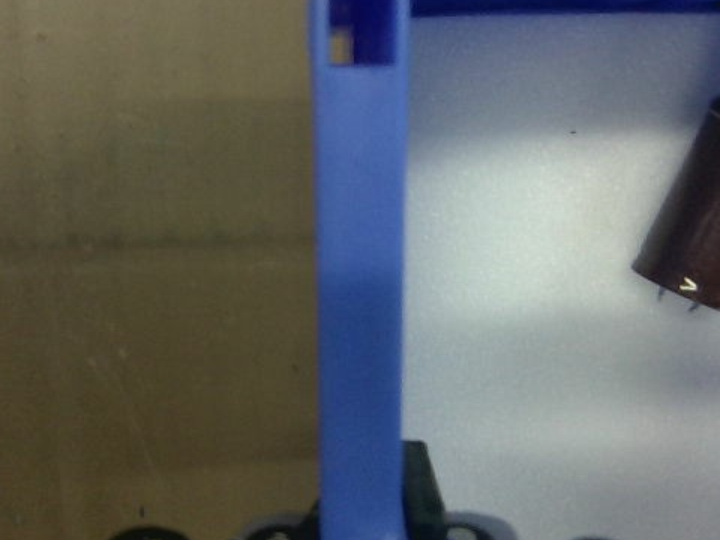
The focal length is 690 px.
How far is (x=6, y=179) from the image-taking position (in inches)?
11.19

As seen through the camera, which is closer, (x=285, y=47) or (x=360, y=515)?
(x=360, y=515)

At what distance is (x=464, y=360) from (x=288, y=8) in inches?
6.46

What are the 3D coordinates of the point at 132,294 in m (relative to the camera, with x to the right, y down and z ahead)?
(-0.101, 0.011, 0.304)

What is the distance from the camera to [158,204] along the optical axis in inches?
11.60

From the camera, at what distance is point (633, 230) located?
28.9 cm

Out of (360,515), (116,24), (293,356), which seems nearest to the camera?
(360,515)

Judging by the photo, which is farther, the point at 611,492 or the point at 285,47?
the point at 611,492

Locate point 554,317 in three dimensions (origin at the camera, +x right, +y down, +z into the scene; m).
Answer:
(0.082, 0.020, 0.299)

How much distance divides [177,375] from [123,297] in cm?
4.4

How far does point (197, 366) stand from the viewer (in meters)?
0.317

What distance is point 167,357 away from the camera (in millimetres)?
314

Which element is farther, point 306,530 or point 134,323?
point 134,323

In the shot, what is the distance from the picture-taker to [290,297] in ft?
1.027

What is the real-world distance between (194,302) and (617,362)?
18.8 centimetres

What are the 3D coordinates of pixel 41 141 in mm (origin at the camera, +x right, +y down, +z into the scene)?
(-133, -53, 282)

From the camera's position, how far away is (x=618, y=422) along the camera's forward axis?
320 mm

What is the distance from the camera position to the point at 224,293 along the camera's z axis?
1.013 feet

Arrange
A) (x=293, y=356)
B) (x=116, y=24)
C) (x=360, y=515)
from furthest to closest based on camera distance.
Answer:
(x=293, y=356), (x=116, y=24), (x=360, y=515)

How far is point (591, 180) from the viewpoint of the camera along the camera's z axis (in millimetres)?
276

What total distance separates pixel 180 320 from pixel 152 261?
0.030m

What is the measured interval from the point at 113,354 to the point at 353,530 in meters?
0.231

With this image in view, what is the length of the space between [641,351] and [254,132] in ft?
0.633
